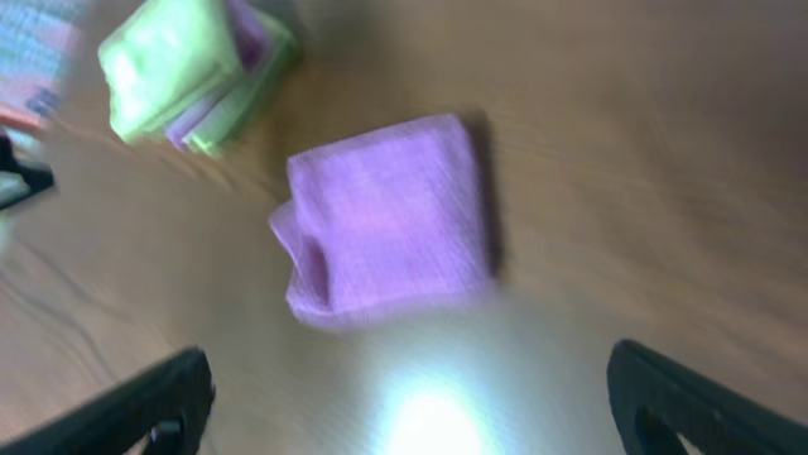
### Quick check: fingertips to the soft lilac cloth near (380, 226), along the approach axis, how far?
188 millimetres

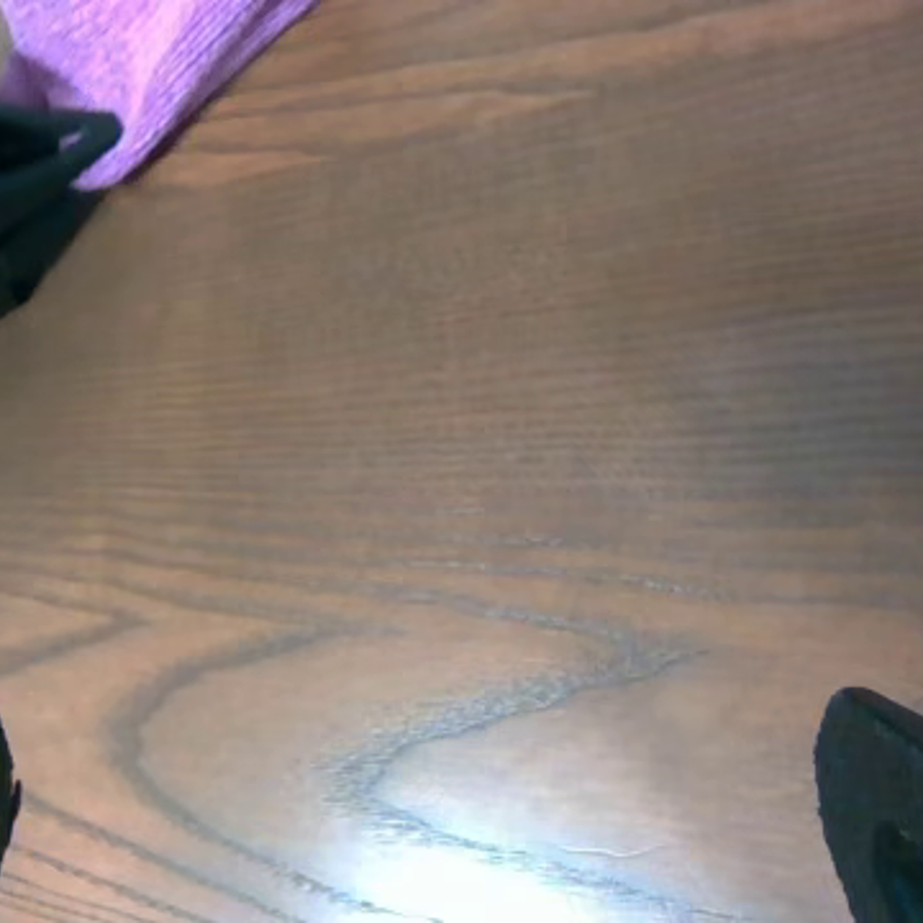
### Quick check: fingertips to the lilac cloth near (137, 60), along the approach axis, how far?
333 millimetres

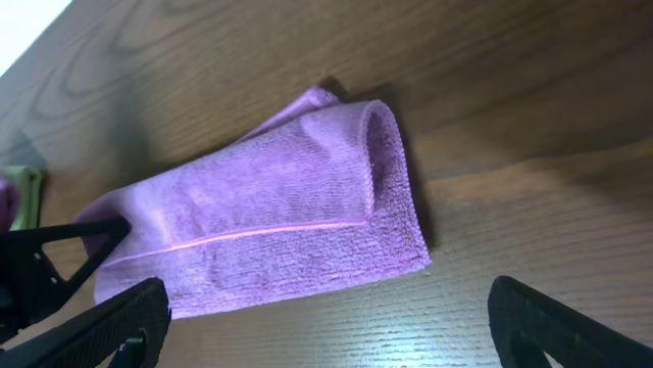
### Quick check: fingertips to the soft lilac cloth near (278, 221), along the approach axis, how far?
109 millimetres

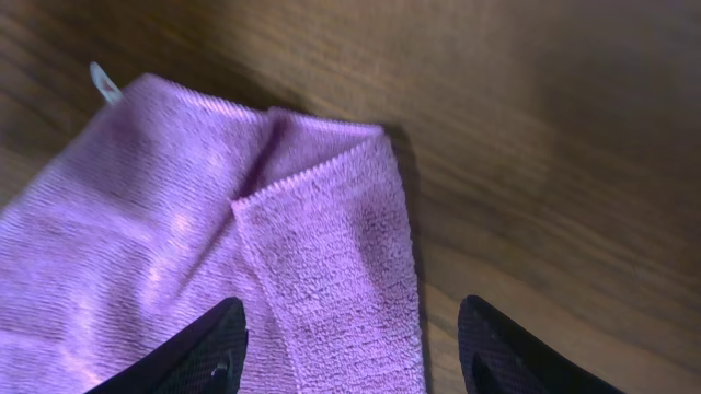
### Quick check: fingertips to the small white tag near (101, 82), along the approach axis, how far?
116 millimetres

